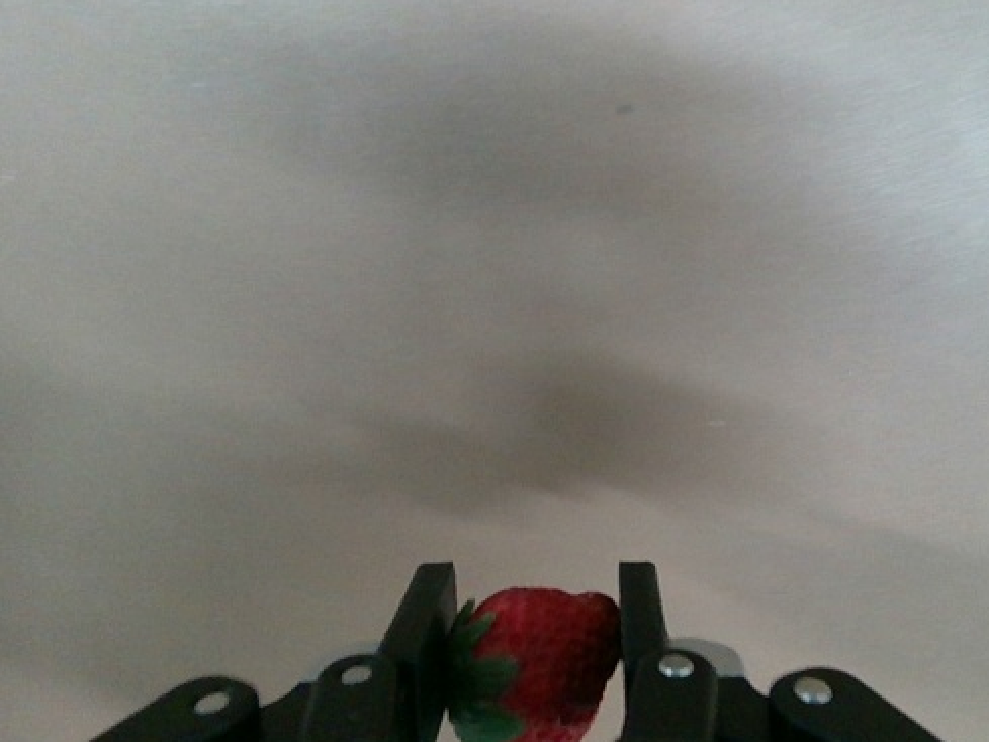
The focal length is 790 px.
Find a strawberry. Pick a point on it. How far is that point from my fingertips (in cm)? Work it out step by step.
Where the fingertips would meet: pixel (536, 603), depth ≈ 16.4 cm
Strawberry: pixel (530, 654), depth ≈ 13.3 cm
Forward = object depth - fingertip depth = 13.3 - 16.4 = -3.1 cm
Right of the fingertips ≈ 0.1 cm
Down from the fingertips ≈ -0.2 cm
Straight-line distance = √(forward² + right² + down²) = √((-3.1)² + 0.1² + (-0.2)²) = 3.1 cm
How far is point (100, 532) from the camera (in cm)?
25.8
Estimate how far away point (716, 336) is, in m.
0.208
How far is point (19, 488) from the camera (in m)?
0.259
